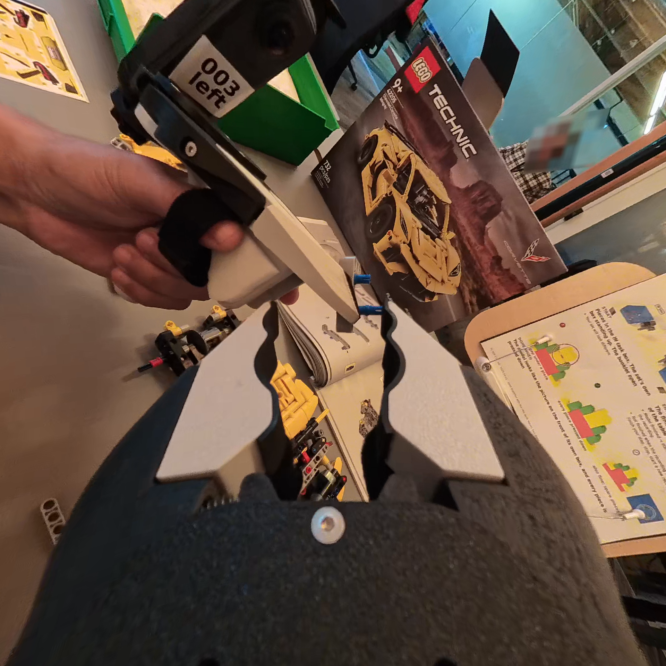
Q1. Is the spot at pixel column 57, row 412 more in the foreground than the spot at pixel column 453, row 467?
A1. No

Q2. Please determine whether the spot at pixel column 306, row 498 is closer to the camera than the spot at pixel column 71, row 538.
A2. No

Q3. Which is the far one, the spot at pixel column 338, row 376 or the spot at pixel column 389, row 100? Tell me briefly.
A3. The spot at pixel column 389, row 100 is the farther one.

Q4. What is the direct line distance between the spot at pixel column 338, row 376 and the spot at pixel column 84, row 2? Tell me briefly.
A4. About 564 millimeters apart.

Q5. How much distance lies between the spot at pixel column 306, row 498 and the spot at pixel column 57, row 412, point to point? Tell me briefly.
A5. 213 millimeters

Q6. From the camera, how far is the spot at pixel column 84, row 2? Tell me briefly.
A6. Roughly 348 millimeters.

